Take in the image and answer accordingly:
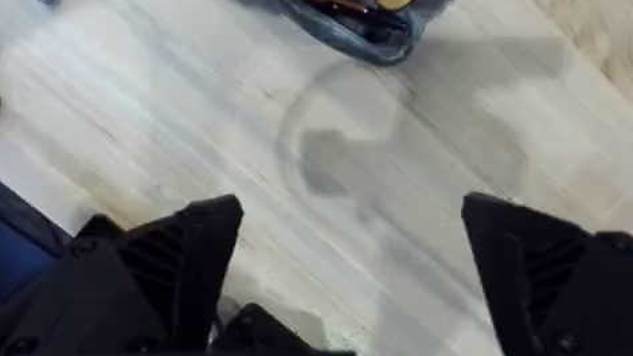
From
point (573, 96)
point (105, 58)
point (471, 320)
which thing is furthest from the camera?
point (471, 320)

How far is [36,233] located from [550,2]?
52.2 cm

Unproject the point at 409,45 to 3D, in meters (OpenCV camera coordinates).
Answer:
(0.072, -0.104, 0.377)

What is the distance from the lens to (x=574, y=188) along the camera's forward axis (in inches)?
17.23

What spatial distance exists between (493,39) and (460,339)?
29.4cm

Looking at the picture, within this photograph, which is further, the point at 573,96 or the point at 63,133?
the point at 63,133

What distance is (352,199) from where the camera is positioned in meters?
0.463

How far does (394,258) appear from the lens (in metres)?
0.475

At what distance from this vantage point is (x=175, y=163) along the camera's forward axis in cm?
47.1

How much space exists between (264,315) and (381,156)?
0.200 meters

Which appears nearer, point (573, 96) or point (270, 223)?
point (573, 96)

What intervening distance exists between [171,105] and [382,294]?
0.271 meters

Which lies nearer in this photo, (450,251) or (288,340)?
(450,251)

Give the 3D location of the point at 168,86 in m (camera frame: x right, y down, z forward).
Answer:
(-0.132, -0.082, 0.452)

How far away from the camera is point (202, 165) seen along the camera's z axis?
1.539ft

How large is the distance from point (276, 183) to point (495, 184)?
8.02 inches

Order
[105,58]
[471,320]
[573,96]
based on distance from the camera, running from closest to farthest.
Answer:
[573,96]
[105,58]
[471,320]

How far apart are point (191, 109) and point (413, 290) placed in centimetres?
27.4

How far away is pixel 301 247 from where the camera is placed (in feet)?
1.582

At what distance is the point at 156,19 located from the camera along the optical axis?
436 mm

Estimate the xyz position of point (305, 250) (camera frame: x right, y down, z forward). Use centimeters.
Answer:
(-1.0, 7.1, 48.3)

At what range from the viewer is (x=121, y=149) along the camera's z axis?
47.3cm

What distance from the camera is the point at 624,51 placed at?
0.401 meters
